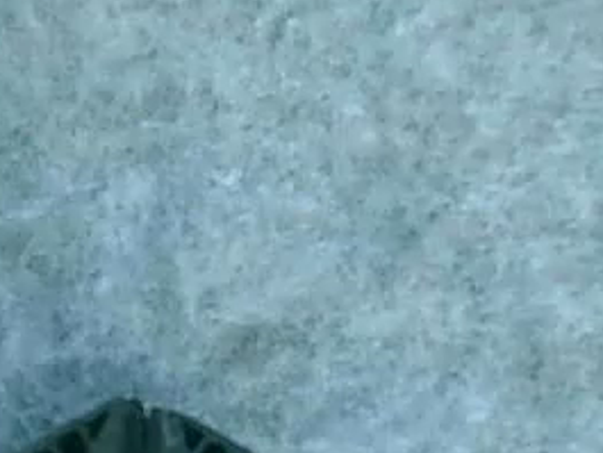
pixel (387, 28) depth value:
15.4cm
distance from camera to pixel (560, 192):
14.7cm
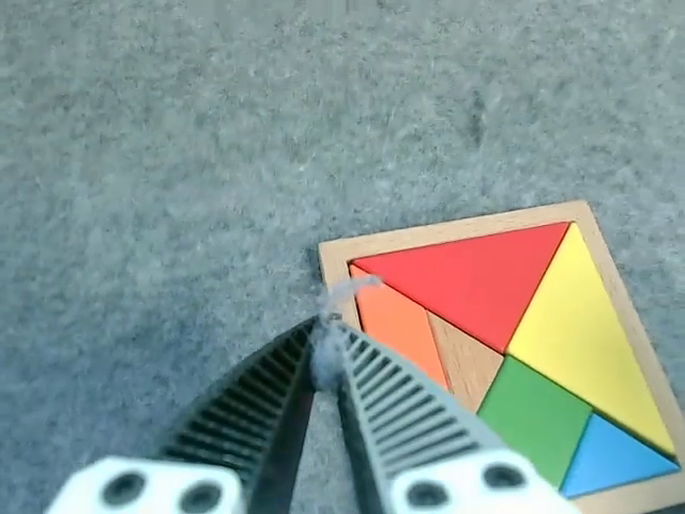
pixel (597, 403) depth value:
18.0cm
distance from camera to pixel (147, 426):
17.9cm
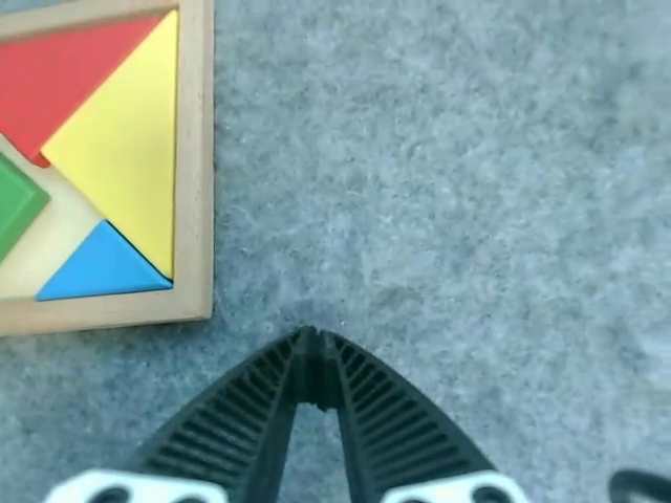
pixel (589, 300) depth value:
13.6cm
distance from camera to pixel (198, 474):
8.1cm
